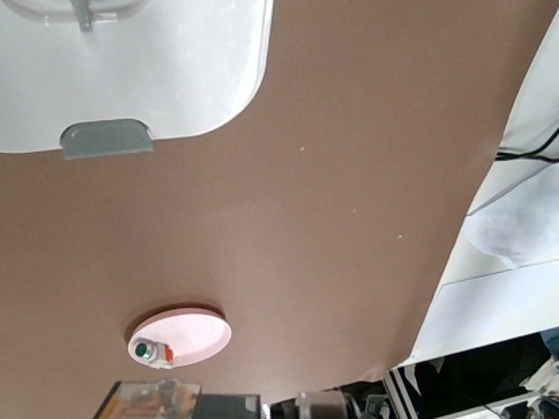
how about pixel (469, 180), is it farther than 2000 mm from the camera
No
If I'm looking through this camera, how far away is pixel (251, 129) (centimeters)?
61.1 cm
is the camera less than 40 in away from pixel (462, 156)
Yes
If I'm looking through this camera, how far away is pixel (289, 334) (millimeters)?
1007 mm
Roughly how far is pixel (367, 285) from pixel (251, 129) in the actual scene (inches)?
17.6 in
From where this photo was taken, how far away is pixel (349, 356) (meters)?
1.156 m
